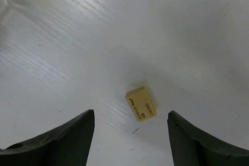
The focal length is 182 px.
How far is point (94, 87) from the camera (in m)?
0.191
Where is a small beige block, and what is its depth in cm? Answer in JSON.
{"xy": [141, 103], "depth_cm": 18.6}
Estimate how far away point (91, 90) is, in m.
0.192
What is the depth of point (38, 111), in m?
0.203
